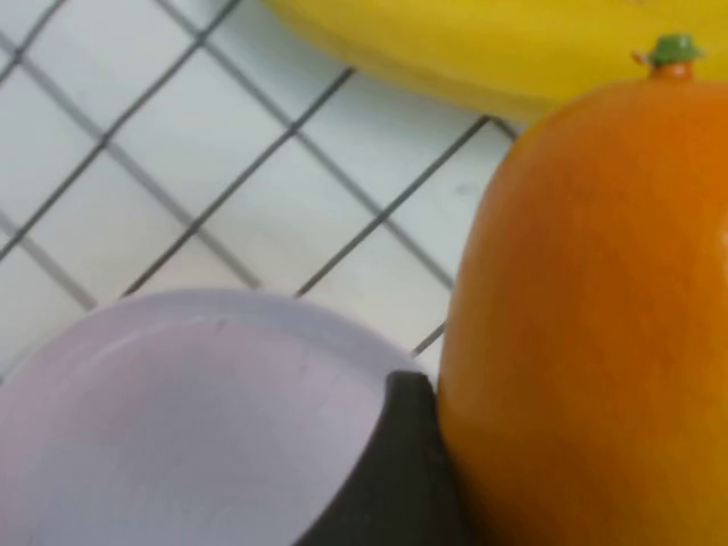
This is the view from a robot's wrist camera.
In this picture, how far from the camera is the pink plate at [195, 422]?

Around 0.238 metres.

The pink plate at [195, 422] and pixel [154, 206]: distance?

Around 0.076 metres.

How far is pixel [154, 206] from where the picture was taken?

Around 0.234 metres.

